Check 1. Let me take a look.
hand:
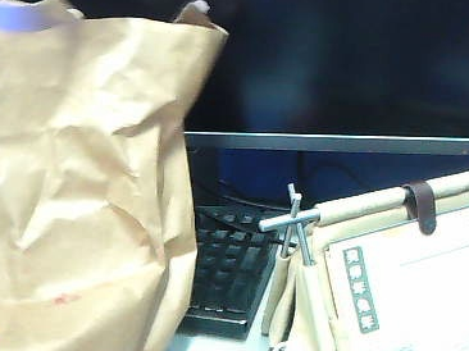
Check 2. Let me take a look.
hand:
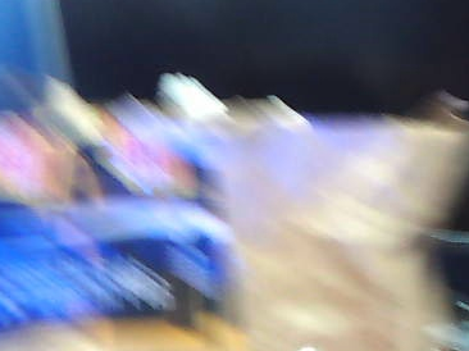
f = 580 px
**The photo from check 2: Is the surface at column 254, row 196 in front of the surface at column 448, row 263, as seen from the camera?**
Yes

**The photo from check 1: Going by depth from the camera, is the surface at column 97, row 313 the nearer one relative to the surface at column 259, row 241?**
Yes

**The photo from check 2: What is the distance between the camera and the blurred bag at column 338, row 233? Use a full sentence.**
In camera coordinates, the blurred bag at column 338, row 233 has a depth of 384 millimeters.

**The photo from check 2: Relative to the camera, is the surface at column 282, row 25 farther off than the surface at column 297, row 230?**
Yes

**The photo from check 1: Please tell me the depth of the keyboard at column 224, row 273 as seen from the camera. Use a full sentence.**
The keyboard at column 224, row 273 is at a depth of 539 millimeters.

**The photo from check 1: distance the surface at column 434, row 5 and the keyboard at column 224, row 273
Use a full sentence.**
The 3D distance between the surface at column 434, row 5 and the keyboard at column 224, row 273 comes to 300 millimeters.

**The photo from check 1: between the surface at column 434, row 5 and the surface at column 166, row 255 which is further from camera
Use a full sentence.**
Between the surface at column 434, row 5 and the surface at column 166, row 255, the object deeper in the scene is the surface at column 434, row 5.

